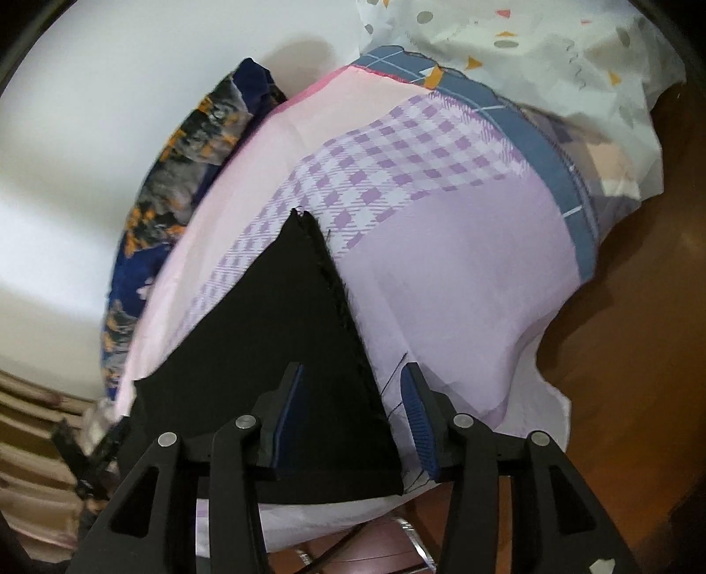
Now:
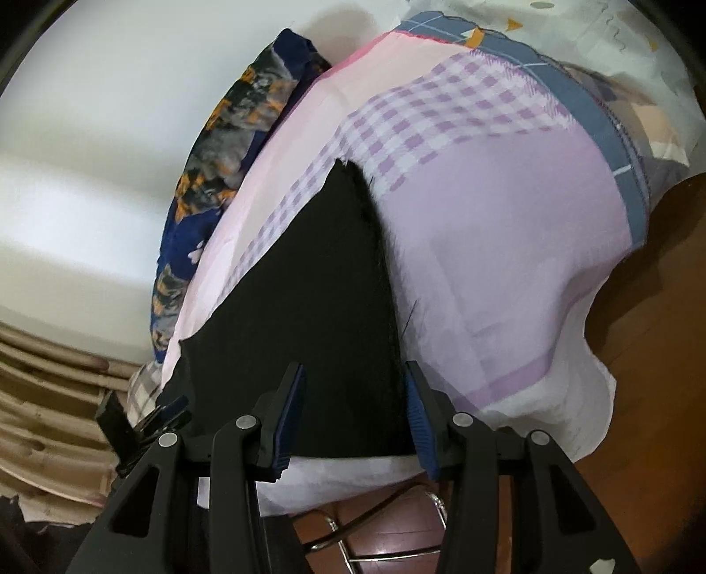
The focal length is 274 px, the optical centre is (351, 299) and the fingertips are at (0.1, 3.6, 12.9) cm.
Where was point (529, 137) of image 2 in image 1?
[483, 188]
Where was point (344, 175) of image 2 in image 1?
[300, 228]
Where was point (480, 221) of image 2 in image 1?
[437, 282]
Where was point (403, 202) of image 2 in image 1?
[361, 262]
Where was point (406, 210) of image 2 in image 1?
[363, 270]
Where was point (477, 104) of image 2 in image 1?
[433, 152]
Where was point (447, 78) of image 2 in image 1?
[404, 122]
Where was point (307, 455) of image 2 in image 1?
[285, 503]
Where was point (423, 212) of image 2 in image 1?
[380, 273]
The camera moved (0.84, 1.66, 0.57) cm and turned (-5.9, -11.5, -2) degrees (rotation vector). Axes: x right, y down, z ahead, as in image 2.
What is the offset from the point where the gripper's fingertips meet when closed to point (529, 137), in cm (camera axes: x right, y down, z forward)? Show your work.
In image 1: (483, 188)
Lens distortion: too large to triangulate
Estimated depth ≈ 11.6 cm
Right of the camera ≈ 10.6 cm
Down from the camera ≈ -9.7 cm
Offset = (right, down, depth) − fingertips = (10.6, -9.7, 11.6) − (0.1, 3.6, 12.9) = (10.5, -13.3, -1.3) cm
Between the fingers? no
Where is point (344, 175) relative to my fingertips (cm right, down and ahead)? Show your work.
In image 1: (300, 228)
Lens distortion: too large to triangulate
Estimated depth ≈ 17.8 cm
Right of the camera ≈ -0.5 cm
Down from the camera ≈ -8.7 cm
Offset = (right, down, depth) − fingertips = (-0.5, -8.7, 17.8) − (0.1, 3.6, 12.9) = (-0.6, -12.3, 4.9) cm
Between the fingers? no
